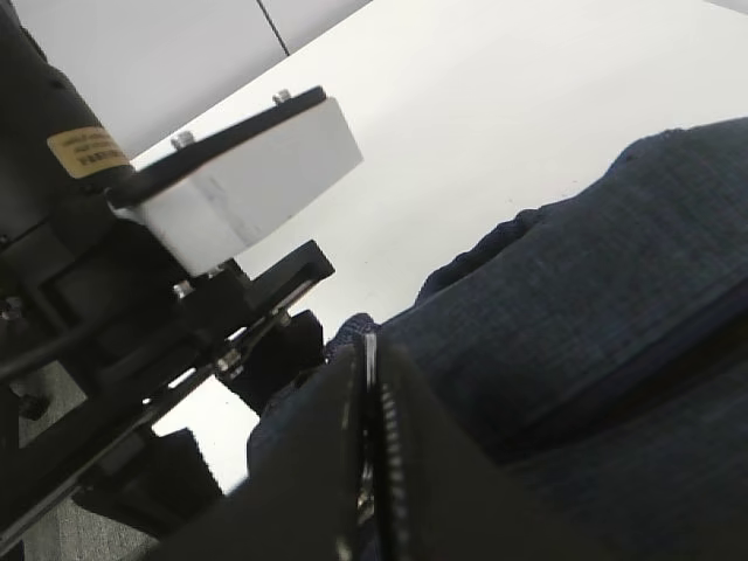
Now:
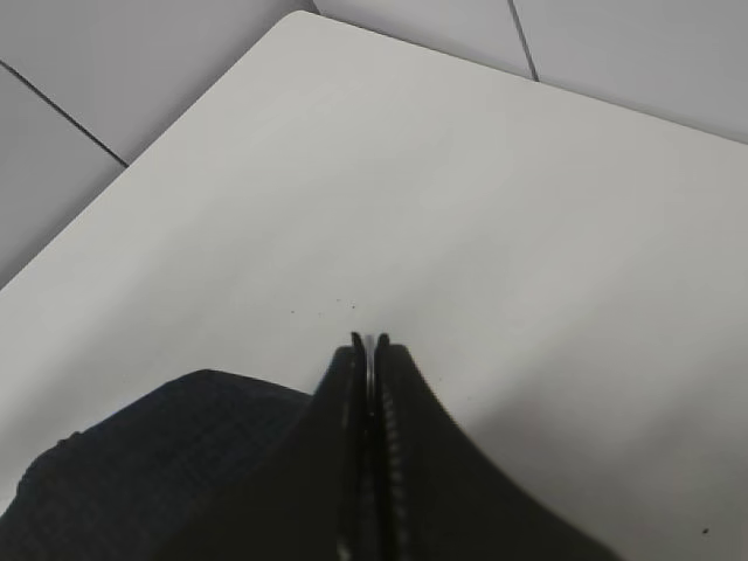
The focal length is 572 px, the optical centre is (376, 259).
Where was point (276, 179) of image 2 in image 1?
[468, 82]
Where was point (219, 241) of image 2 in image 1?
[404, 131]
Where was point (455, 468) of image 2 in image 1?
on the gripper
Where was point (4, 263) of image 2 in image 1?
[156, 124]
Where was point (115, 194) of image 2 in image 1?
[271, 79]
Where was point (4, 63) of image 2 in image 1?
out of view
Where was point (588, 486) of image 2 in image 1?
out of view
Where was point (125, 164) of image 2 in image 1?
[286, 52]
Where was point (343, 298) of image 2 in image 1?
[559, 193]
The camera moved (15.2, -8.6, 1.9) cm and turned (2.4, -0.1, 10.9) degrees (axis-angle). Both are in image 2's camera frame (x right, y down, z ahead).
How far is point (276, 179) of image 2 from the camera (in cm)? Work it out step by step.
Match in image 1: (468, 82)
Lens distortion: small
Corrected for the turn = (468, 82) rotated by (-2.4, 0.1, -10.9) degrees = (435, 94)
Parallax in x = 435 − 276 = 159 px
Pixels from centre = 435 − 376 = 59 px
Depth = (focal length × move right − pixels from centre × move ahead) ÷ parallax = (572 × 15.2 − 59 × 1.9) ÷ 159 = (8694.4 − 112.1) ÷ 159 = 8582.3 ÷ 159 = 54.0 cm
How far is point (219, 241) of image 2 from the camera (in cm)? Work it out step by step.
Match in image 1: (404, 131)
Lens distortion: small
Corrected for the turn = (404, 131) rotated by (-2.4, 0.1, -10.9) degrees = (383, 153)
Parallax in x = 383 − 219 = 164 px
Pixels from centre = 383 − 376 = 7 px
Depth = (focal length × move right − pixels from centre × move ahead) ÷ parallax = (572 × 15.2 − 7 × 1.9) ÷ 164 = (8694.4 − 13.3) ÷ 164 = 8681.1 ÷ 164 = 52.9 cm
